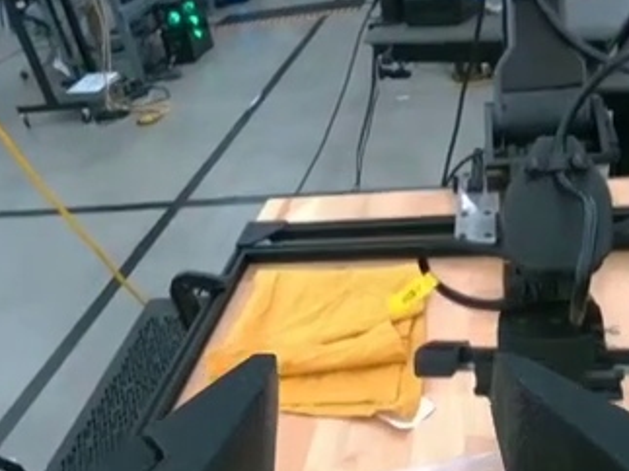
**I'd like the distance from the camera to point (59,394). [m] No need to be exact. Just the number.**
2.07

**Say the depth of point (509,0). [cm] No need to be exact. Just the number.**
46

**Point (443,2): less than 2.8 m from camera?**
Yes

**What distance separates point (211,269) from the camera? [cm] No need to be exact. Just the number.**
258

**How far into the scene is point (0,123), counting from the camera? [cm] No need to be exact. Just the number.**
478

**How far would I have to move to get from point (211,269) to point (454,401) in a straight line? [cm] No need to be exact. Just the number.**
206

